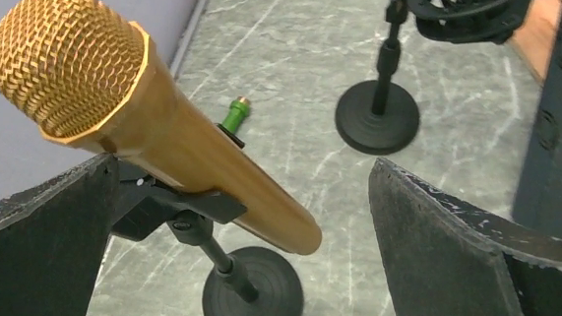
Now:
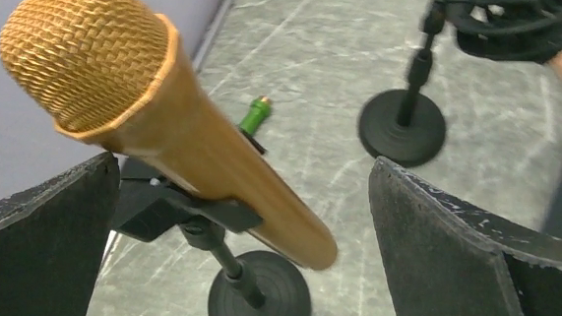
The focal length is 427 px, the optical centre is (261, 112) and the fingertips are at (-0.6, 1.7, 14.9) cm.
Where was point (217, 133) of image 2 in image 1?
[197, 131]
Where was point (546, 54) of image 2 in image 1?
[502, 34]
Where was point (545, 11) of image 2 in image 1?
out of view
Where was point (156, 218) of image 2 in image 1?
[145, 216]
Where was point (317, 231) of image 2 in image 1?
[303, 221]
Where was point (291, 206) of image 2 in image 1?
[277, 198]
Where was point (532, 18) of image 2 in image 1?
[486, 1]
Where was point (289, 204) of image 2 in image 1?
[275, 196]
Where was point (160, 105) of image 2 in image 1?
[140, 107]
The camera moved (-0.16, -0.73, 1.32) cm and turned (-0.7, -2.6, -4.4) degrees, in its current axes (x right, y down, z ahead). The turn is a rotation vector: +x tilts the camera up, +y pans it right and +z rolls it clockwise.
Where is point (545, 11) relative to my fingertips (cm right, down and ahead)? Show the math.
Match in image 1: out of view, so can't triangulate
Estimated depth: about 28.5 cm
Right of the camera: about 19.2 cm
Down from the camera: about -6.8 cm
Offset = (right, down, depth) - fingertips = (19.2, -6.8, 28.5) - (-0.6, 1.7, 14.9) = (19.8, -8.5, 13.6) cm
Between the fingers? no
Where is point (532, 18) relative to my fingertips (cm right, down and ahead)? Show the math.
Match in image 1: (486, 1)
Lens distortion: small, but the shift is too small to rely on once the turn is undone
Estimated depth: about 28.6 cm
Right of the camera: about 18.4 cm
Down from the camera: about -6.4 cm
Offset = (right, down, depth) - fingertips = (18.4, -6.4, 28.6) - (-0.6, 1.7, 14.9) = (19.0, -8.1, 13.7) cm
Between the fingers? no
